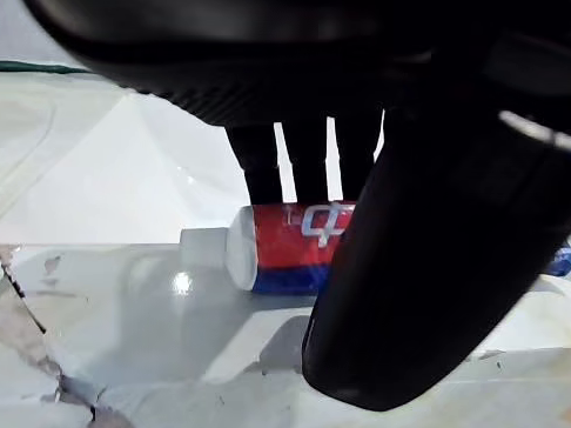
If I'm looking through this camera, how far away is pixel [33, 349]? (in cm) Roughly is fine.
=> About 13 centimeters from the camera.
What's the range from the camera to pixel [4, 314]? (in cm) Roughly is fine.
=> About 14 centimeters.
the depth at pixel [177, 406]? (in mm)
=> That's 139 millimeters.
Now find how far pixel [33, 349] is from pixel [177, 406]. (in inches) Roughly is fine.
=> Looks like 2 inches.
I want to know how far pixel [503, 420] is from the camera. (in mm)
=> Roughly 175 millimeters.
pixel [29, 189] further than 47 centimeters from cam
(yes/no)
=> no
